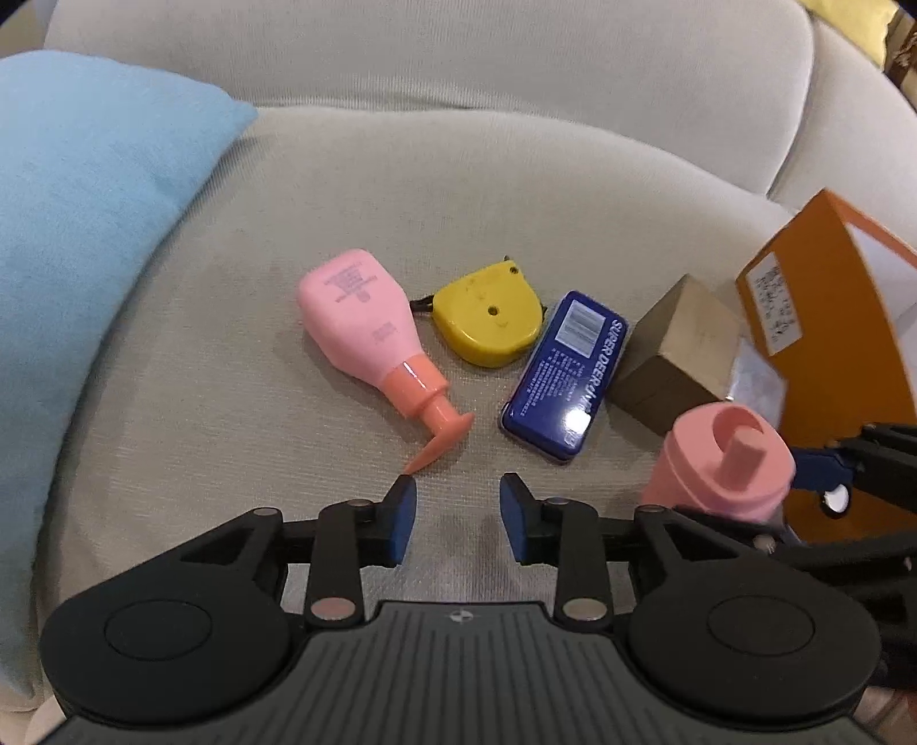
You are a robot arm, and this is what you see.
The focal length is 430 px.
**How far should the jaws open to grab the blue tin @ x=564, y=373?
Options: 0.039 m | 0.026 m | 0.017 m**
0.039 m

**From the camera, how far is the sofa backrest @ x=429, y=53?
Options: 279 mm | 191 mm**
279 mm

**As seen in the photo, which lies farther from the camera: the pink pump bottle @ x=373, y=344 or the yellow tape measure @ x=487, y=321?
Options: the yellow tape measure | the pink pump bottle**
the yellow tape measure

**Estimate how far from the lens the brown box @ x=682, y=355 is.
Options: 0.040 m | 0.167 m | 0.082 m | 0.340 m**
0.167 m

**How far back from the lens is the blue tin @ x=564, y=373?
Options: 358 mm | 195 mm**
195 mm

